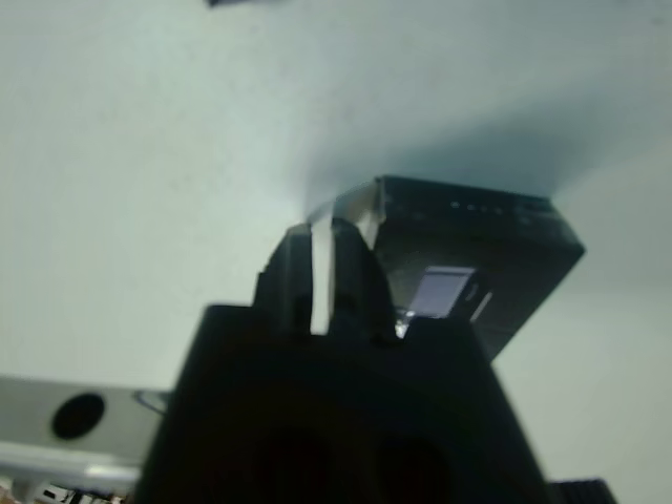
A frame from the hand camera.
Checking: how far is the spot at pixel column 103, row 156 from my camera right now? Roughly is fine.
Close to 0.12 m.
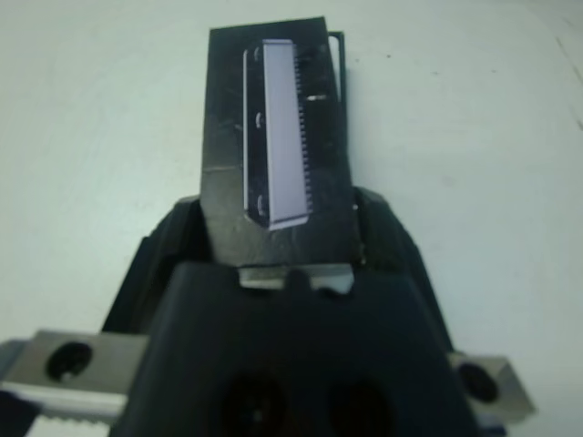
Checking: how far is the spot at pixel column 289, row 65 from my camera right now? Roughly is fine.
Close to 0.12 m.
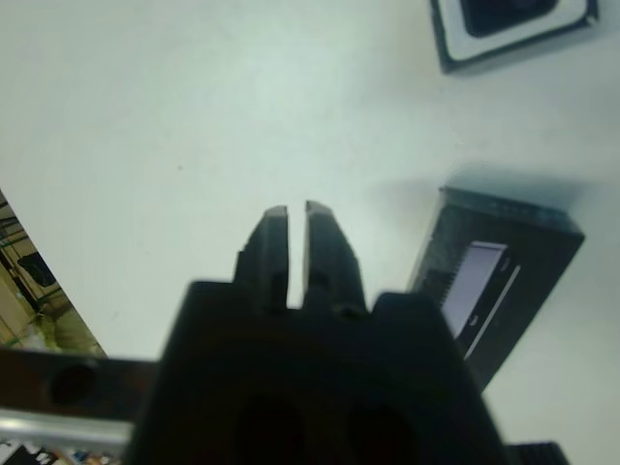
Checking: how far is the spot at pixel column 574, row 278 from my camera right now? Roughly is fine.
Close to 0.14 m.
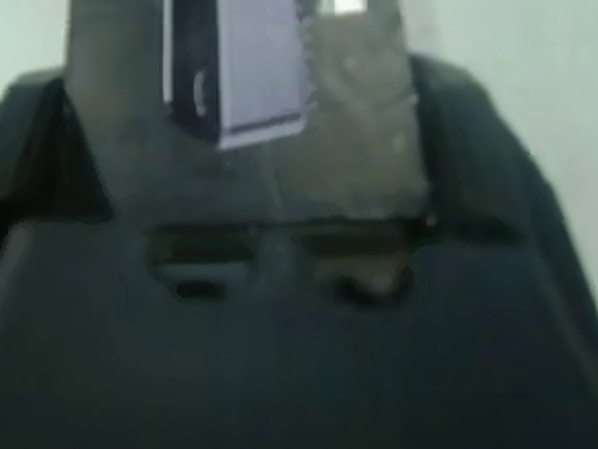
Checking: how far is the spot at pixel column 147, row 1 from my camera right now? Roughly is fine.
Close to 0.09 m.
